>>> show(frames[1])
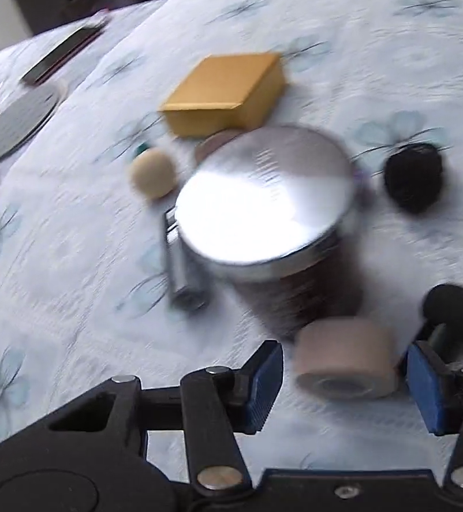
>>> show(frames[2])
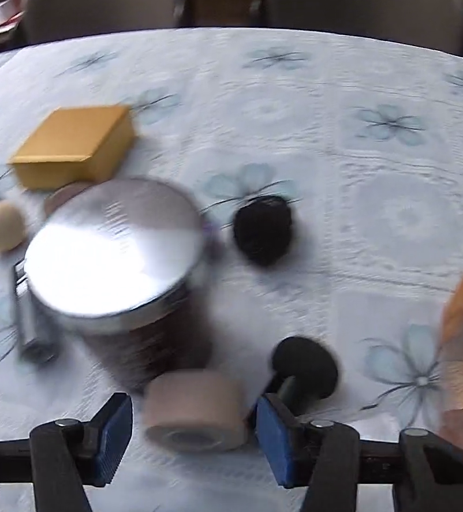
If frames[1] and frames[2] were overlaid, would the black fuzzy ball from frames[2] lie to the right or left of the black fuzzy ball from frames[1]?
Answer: left
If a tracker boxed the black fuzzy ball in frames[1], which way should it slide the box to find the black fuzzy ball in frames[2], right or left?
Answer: left
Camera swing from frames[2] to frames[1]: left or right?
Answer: left
